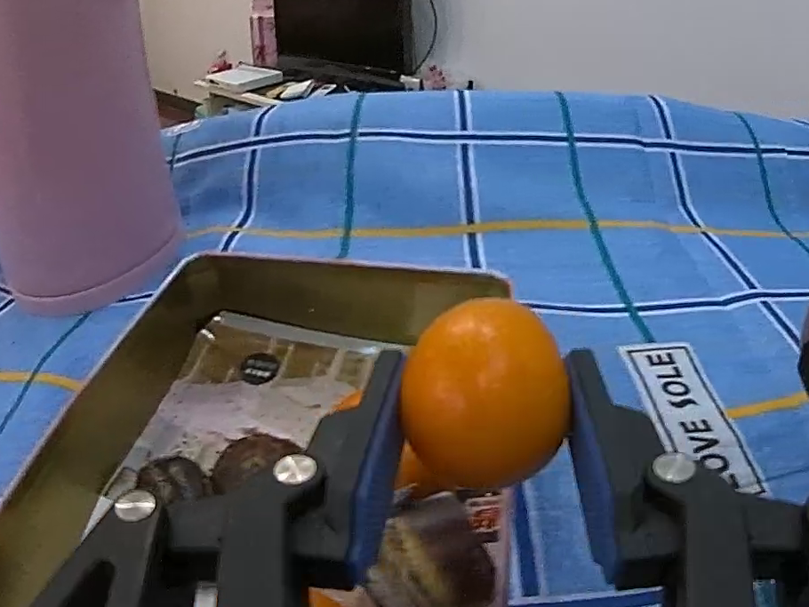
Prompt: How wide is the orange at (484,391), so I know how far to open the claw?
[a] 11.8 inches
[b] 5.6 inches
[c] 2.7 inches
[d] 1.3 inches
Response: [d] 1.3 inches

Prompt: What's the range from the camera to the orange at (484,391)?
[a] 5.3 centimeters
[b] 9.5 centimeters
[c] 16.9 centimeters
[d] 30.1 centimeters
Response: [b] 9.5 centimeters

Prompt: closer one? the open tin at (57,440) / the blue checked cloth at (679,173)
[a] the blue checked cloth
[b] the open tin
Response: [b] the open tin

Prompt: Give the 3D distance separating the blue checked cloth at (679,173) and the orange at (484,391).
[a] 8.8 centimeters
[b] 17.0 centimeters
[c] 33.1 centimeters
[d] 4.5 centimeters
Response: [c] 33.1 centimeters

